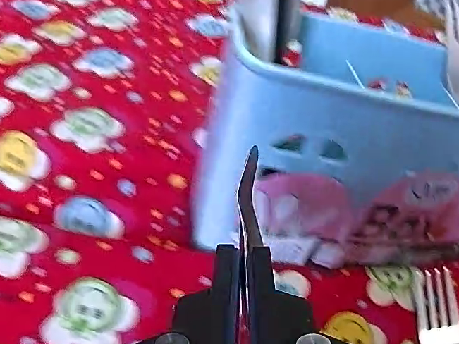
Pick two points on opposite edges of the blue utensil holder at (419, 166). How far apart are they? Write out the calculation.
Physical span ≈ 12.2 cm
Opposite edges: (352, 261), (387, 29)
Apparent span = sqrt((387 - 352)^2 + (261 - 29)^2) = 235 px
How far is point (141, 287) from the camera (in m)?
0.189
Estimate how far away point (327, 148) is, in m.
0.173
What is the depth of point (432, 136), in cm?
17.0
